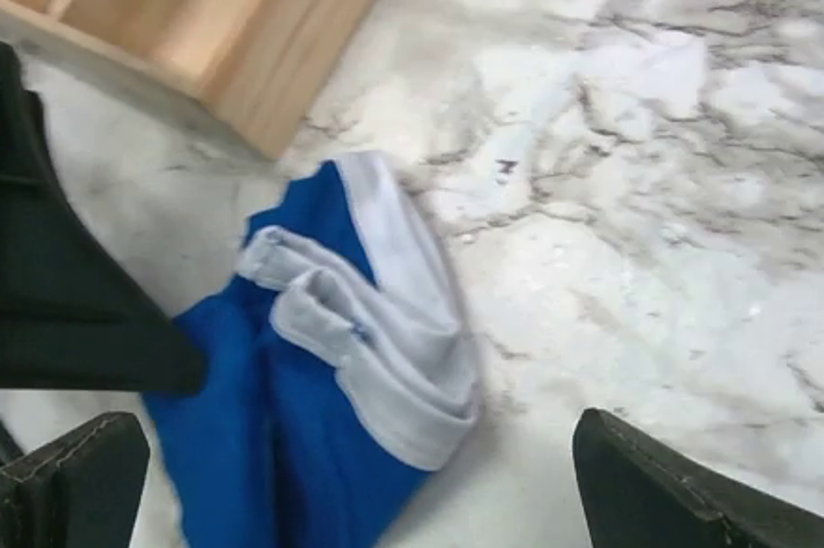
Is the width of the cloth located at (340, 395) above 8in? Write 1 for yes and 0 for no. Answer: 0
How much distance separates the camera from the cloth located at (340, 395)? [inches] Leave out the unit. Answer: 9.1
